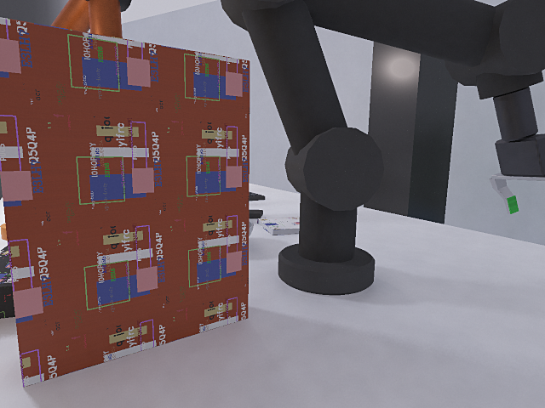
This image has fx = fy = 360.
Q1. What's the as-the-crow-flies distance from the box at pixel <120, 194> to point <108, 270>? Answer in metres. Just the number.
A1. 0.07

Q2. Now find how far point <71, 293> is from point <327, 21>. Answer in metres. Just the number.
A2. 0.42

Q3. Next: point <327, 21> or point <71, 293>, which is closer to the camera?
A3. point <71, 293>

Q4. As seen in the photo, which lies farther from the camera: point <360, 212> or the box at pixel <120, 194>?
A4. point <360, 212>

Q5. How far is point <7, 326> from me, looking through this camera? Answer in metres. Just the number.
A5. 0.37

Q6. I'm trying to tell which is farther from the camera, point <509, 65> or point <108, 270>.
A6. point <509, 65>

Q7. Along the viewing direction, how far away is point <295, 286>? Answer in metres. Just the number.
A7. 0.47

